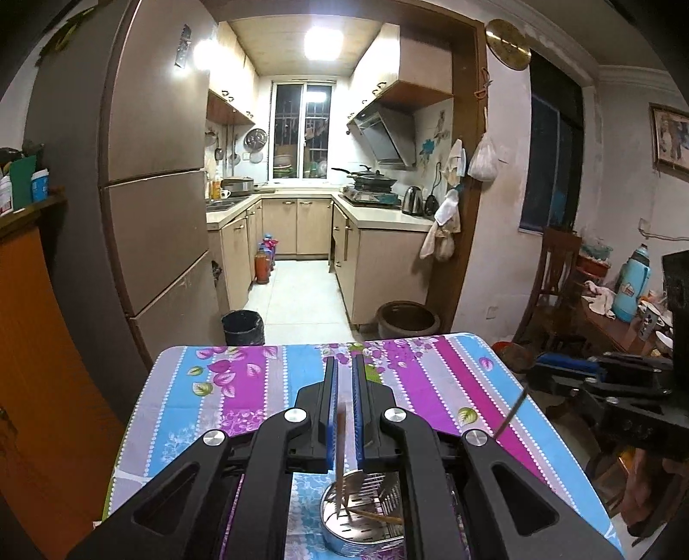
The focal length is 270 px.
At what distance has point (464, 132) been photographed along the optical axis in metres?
1.154

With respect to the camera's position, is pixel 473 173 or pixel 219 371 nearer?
pixel 219 371

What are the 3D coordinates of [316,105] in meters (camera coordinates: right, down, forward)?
(-0.342, -2.385, 2.751)

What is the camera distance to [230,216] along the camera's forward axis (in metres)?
1.600

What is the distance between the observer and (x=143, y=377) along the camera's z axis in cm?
63.4

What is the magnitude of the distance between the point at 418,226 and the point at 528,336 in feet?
3.856

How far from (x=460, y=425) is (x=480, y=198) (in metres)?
1.209

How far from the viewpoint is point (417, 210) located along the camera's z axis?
177.0 centimetres

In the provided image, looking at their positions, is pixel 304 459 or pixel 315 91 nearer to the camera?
pixel 304 459

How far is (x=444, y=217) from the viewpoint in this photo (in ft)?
4.382

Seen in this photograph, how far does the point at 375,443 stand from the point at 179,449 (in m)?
0.401

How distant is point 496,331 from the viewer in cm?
168.9

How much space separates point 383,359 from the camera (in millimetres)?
542

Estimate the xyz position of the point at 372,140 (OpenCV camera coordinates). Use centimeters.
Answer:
(28.7, -148.6, 226.9)

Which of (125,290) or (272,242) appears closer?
(125,290)

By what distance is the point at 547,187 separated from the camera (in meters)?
1.310

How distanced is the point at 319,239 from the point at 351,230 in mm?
1337
